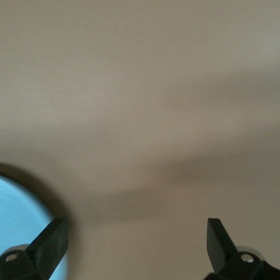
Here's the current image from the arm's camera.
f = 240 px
Between the surface at (25, 249) and the surface at (137, 174), the distance is 5.7 in.
The surface at (25, 249) has a depth from the camera of 4.7 in.
Depth comparison of the surface at (211, 22) and the surface at (143, 160): the farther is the surface at (143, 160).
From where the picture was taken, the surface at (19, 140) is about 10.4 in away.
The z-distance from the camera to the surface at (156, 163) is 9.7 in.
The straight-line distance between the surface at (143, 160) and the surface at (19, 140) is 5.4 in.
The camera sees the surface at (27, 26) at a depth of 9.3 in.
